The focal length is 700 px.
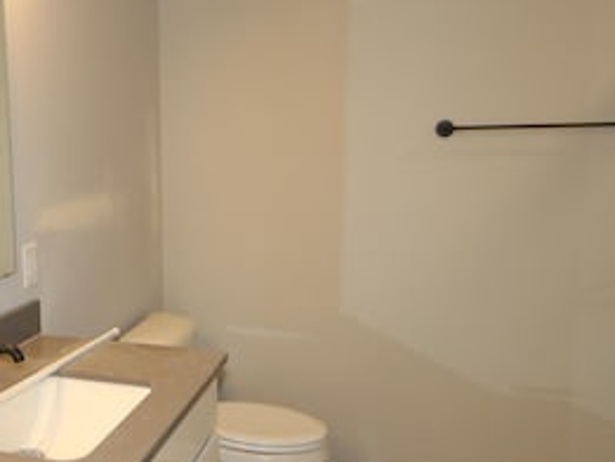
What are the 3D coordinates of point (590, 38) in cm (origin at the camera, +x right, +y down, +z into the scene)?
(89, -63, 266)

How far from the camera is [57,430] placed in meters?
1.52

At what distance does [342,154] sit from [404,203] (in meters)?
0.29

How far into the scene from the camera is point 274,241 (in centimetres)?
287

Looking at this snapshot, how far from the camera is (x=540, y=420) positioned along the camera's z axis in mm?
2840

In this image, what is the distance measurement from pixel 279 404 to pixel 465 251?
0.94m

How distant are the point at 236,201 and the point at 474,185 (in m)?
0.87

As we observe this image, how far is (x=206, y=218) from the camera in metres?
2.89

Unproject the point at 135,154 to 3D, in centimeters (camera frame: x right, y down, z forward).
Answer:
(-65, -29, 256)

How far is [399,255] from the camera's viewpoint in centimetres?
282

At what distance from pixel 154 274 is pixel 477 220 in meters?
1.23

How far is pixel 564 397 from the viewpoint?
9.26 ft

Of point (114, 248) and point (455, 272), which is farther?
point (455, 272)

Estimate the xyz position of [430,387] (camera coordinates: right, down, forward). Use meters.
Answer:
(0.43, 0.60, 2.87)

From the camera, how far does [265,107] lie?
2.80 metres

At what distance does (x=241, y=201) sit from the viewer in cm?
286

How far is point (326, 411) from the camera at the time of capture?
2.93 metres

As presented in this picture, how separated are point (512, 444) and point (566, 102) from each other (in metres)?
1.25

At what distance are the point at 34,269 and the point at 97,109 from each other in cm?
65

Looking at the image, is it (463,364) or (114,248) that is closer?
(114,248)
